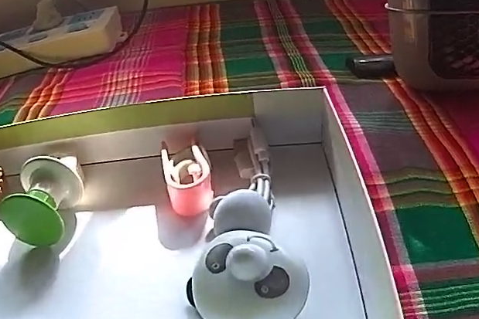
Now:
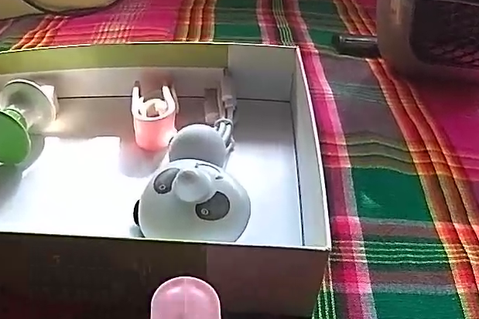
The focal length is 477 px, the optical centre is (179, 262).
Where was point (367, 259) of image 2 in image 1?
[427, 310]
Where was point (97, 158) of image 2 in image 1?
[135, 231]
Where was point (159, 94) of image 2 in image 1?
[189, 155]
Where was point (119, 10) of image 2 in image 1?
[123, 56]
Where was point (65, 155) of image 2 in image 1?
[100, 231]
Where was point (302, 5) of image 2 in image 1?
[307, 27]
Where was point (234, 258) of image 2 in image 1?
out of view
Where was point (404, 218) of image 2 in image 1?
[455, 258]
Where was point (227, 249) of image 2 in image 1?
out of view
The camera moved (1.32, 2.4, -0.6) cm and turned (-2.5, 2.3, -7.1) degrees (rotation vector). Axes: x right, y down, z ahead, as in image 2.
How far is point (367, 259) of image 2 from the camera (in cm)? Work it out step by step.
In image 1: (427, 310)
Lens distortion: too large to triangulate
Depth ~ 18.0 cm
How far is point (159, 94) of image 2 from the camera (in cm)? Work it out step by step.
In image 1: (189, 155)
Lens distortion: too large to triangulate
Depth ~ 23.8 cm
